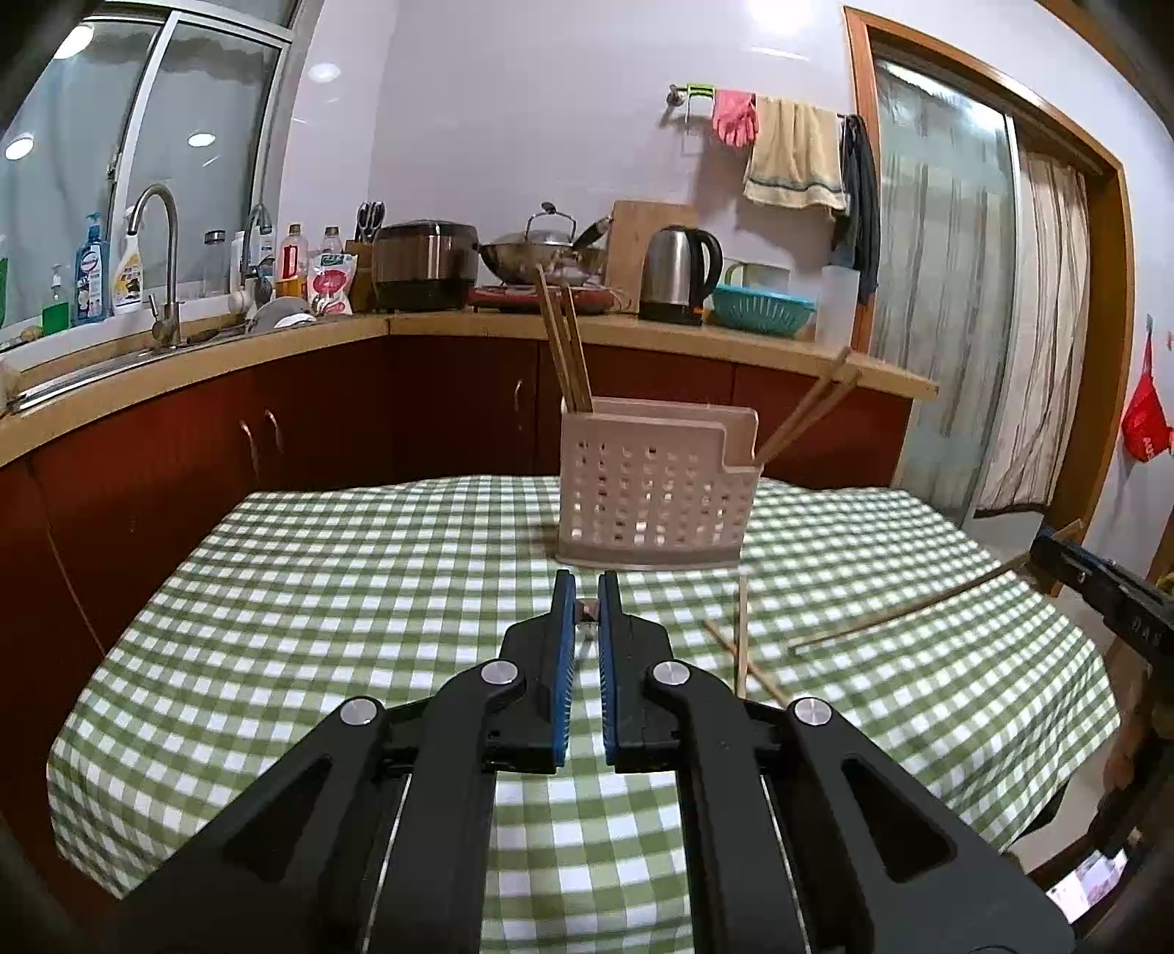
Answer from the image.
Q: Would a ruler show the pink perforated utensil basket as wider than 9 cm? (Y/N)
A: Y.
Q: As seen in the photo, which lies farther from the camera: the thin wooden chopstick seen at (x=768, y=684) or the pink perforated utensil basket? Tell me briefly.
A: The pink perforated utensil basket.
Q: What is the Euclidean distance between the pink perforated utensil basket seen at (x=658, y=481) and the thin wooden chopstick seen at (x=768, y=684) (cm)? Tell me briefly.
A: Around 18.9 cm, point to point.
